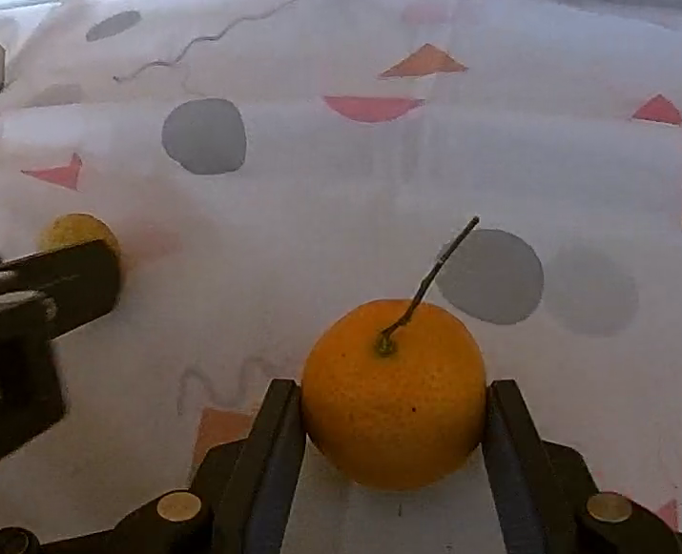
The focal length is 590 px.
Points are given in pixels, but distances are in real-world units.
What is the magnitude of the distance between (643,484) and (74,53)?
29.1 cm

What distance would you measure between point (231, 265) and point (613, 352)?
0.108 m

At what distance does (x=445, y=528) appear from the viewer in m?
0.120

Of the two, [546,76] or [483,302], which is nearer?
[483,302]

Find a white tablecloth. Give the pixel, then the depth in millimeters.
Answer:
(595, 164), 156 millimeters

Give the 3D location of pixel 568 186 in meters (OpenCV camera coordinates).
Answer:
(0.066, -0.026, 0.161)

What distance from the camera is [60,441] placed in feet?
0.448

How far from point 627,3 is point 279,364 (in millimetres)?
234

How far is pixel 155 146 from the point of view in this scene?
0.188 m

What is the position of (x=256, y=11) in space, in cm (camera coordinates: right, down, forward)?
(-4.0, -11.9, 24.6)

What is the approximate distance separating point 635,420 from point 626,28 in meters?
0.176

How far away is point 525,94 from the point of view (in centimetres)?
20.0

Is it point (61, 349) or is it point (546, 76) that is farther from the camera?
point (546, 76)

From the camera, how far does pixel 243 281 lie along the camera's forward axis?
0.536ft

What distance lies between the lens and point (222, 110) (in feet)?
0.589

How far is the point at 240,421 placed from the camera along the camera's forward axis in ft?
0.458

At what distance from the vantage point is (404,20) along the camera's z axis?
23.1cm

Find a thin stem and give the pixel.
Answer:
(419, 299)

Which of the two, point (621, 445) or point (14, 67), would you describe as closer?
point (621, 445)
